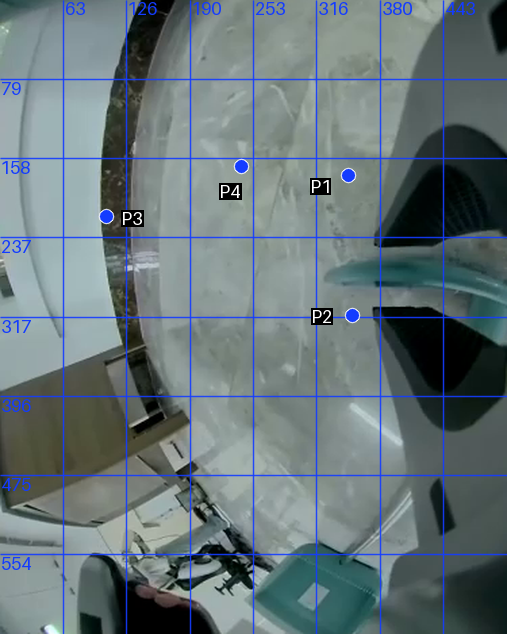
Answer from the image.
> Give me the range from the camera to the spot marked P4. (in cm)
18.1 centimetres
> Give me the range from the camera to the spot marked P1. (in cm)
11.0 centimetres
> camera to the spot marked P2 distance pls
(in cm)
14.6 centimetres
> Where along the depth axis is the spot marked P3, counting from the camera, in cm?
55.2 centimetres
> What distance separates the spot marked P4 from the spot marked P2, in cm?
18.5 centimetres
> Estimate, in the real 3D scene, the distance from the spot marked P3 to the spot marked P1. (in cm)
74.0 centimetres
